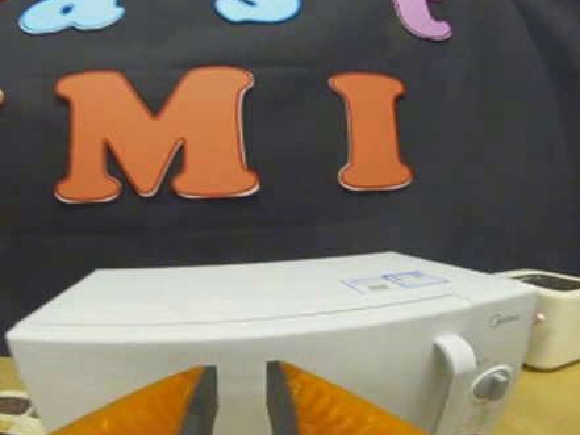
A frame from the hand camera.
In camera coordinates, the spot at <359, 0> has a depth of 28.5 inches.
The real-world distance between the spot at <51, 182> and the spot at <359, 0> is approximately 27.5 inches.
For the spot at <462, 19> versus the spot at <51, 182>, closer to the camera is the spot at <51, 182>.
